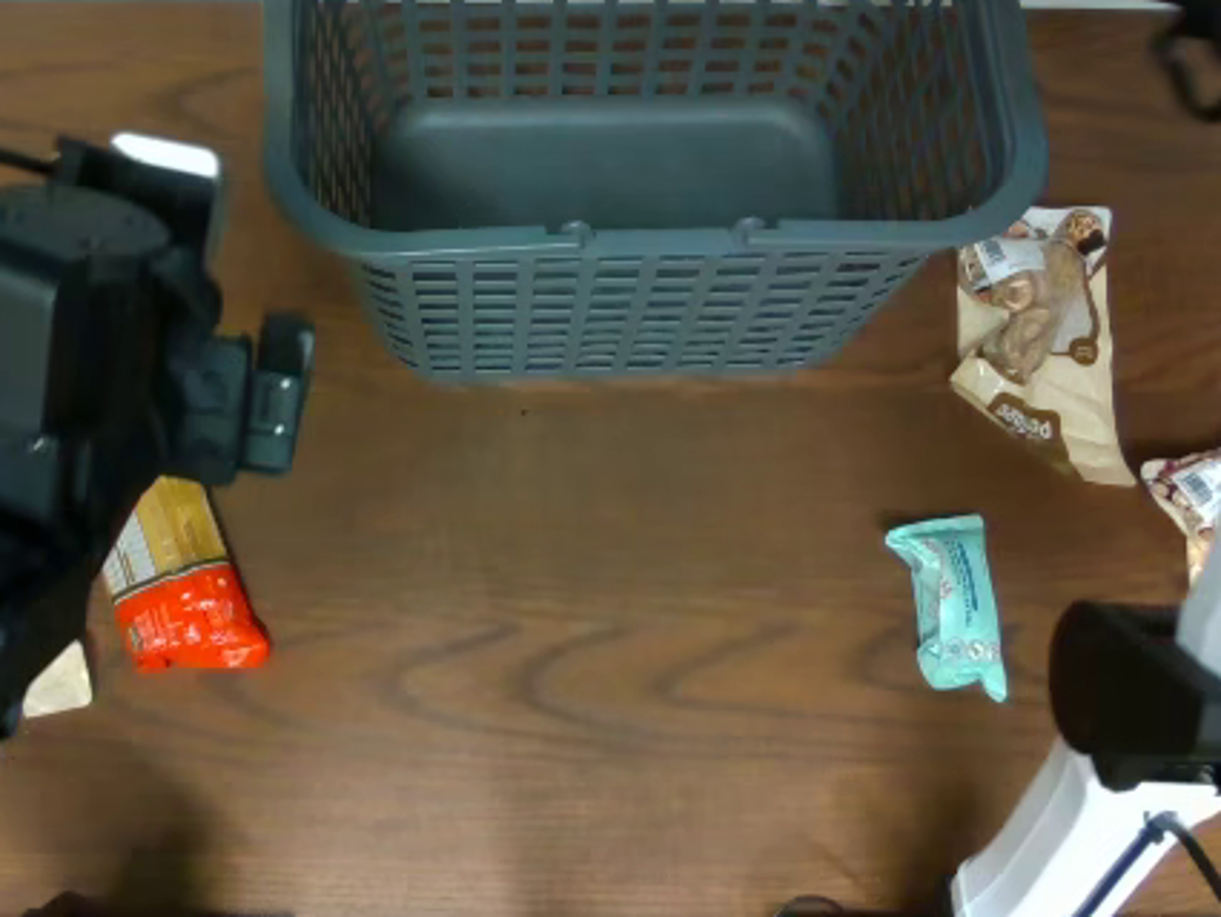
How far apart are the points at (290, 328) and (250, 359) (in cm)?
2.9
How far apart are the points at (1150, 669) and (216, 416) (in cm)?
36.2
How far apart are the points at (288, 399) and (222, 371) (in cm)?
3.6
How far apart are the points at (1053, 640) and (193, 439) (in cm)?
36.9
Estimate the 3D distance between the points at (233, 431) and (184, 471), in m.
0.028
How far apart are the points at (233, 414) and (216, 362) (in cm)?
2.2
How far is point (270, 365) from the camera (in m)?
0.535
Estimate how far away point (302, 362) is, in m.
0.534
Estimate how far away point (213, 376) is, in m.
0.509
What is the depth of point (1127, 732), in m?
0.488
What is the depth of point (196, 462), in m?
0.527
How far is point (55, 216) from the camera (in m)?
0.395
